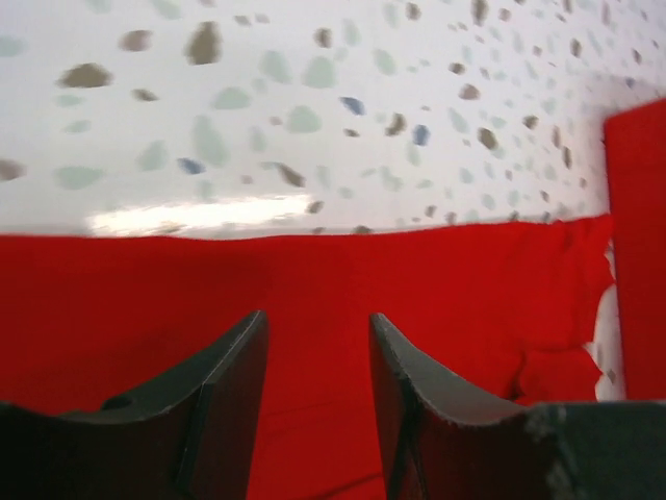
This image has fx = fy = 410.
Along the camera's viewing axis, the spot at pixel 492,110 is 322 mm out.
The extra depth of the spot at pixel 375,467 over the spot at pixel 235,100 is 35 mm.
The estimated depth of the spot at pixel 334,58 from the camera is 246 mm.
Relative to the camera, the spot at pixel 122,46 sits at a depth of 185 mm.
